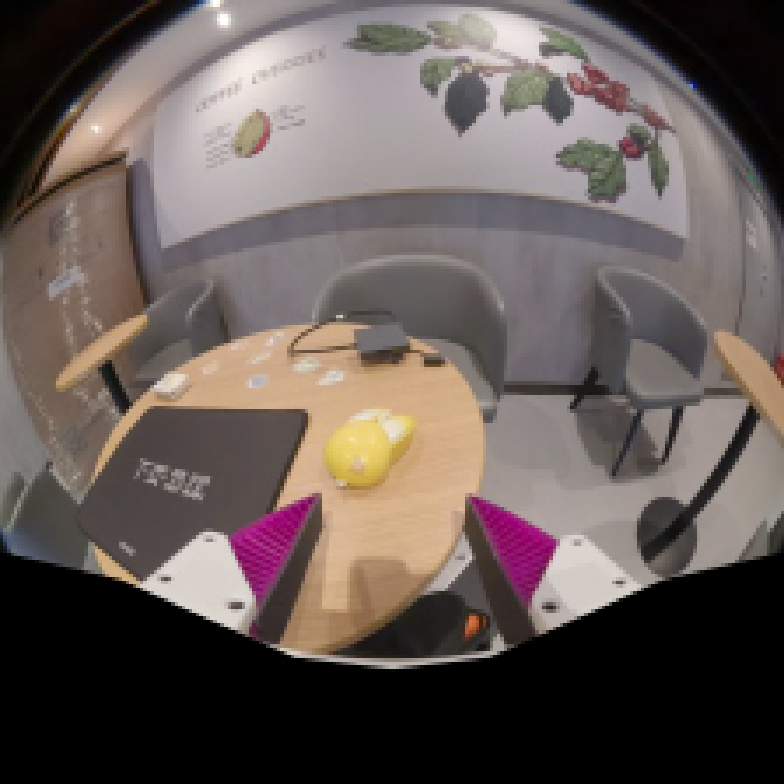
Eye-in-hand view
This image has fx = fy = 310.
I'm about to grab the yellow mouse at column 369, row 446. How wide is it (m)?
0.06 metres
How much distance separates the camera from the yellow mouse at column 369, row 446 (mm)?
274 millimetres
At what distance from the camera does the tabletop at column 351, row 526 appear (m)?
0.24 metres
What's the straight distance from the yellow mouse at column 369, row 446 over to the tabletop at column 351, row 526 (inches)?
3 inches
